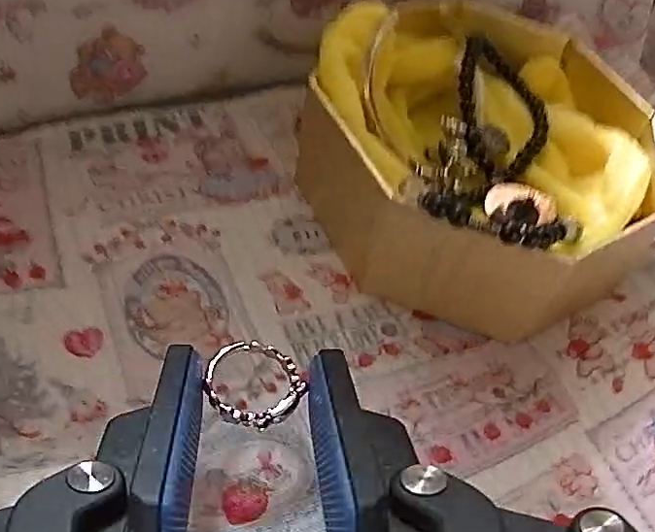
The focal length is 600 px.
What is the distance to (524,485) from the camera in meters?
0.141

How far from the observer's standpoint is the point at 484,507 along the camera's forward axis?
79 mm

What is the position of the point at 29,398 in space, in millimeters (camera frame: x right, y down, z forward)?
(-72, 34, 132)

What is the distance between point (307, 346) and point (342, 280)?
0.028m

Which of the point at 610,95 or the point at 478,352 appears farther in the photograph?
the point at 610,95

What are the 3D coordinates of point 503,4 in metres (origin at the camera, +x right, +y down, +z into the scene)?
(0.091, -0.126, 0.267)

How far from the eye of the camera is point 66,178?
0.183 meters

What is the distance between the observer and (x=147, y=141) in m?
0.203

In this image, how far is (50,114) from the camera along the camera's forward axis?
0.201 metres

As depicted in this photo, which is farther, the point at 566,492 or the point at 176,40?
the point at 176,40

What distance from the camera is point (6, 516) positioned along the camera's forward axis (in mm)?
74

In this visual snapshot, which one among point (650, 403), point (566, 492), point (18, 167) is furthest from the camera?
point (18, 167)

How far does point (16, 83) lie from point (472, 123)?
16.2 cm

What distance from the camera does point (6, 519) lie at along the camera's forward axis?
7.3 centimetres

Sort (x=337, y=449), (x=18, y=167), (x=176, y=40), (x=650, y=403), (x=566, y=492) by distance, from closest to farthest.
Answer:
(x=337, y=449)
(x=566, y=492)
(x=650, y=403)
(x=18, y=167)
(x=176, y=40)

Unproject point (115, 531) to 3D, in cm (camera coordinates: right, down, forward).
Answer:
(-2.9, 3.8, 7.5)

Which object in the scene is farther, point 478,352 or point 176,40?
point 176,40

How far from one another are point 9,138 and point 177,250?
0.085m

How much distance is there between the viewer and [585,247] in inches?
5.99

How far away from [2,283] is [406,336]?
115 millimetres

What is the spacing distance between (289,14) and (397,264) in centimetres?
11.7

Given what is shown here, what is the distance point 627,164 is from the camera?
0.179 meters
